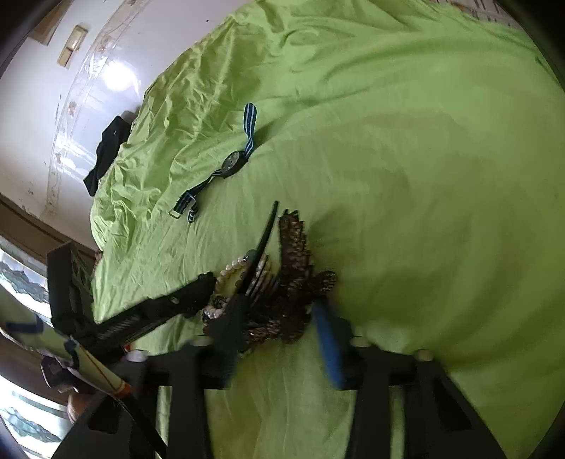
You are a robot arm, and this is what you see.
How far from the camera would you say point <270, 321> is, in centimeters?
About 12.6cm from the camera.
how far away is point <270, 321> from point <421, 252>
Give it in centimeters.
Approximately 9.5cm.
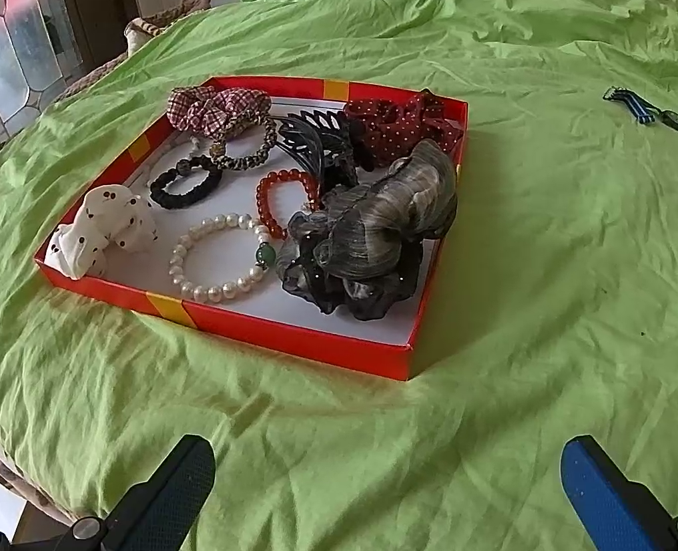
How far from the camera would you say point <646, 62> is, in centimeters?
About 41.5cm from the camera.
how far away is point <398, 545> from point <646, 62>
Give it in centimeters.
Approximately 66.2cm.
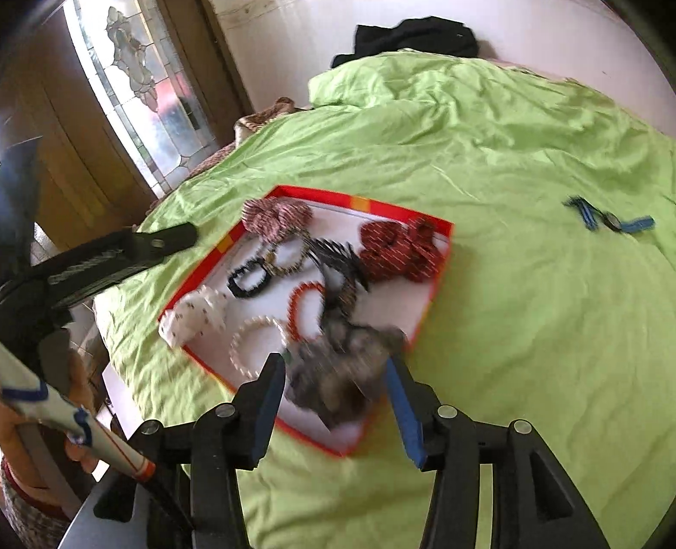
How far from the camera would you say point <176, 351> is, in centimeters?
About 25.7cm from the camera.
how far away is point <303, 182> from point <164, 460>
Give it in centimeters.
Approximately 42.6cm.
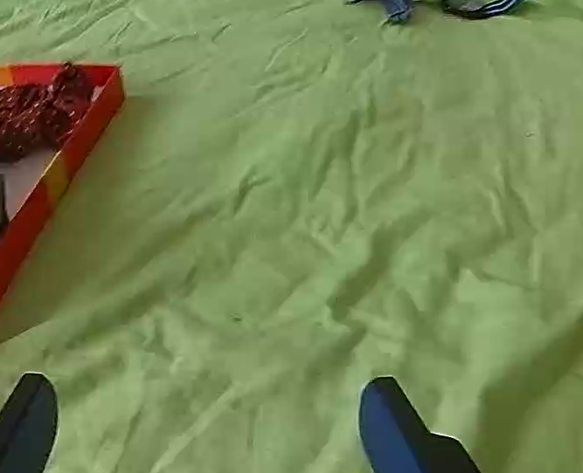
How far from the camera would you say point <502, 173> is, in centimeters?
About 33.3cm from the camera.
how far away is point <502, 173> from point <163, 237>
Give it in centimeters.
Approximately 22.0cm.
